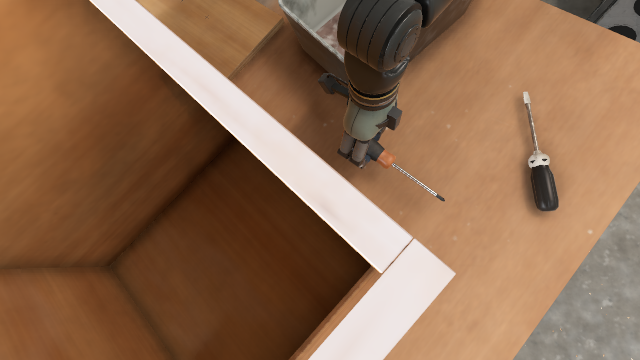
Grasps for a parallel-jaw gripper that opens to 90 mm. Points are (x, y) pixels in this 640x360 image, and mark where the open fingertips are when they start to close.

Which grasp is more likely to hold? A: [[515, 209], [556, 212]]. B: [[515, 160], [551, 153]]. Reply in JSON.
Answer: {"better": "B", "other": "off_balance"}

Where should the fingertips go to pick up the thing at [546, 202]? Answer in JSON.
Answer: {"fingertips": [[518, 163], [552, 164]]}

